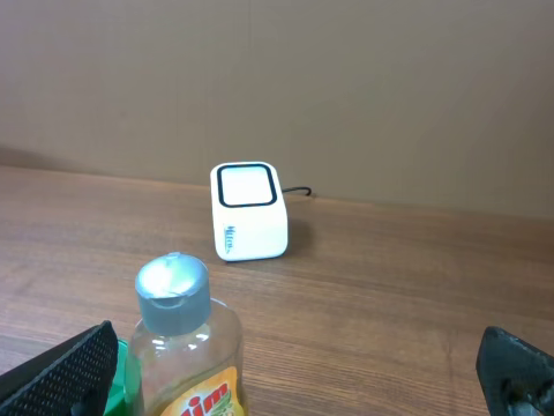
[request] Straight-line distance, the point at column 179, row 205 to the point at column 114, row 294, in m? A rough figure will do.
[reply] 0.23 m
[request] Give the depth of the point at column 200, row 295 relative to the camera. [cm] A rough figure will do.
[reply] 17 cm
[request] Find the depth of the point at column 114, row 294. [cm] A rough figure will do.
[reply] 42 cm
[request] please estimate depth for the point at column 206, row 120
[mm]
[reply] 649 mm
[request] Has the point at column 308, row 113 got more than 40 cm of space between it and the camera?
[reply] Yes
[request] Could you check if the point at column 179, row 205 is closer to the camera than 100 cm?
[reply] Yes
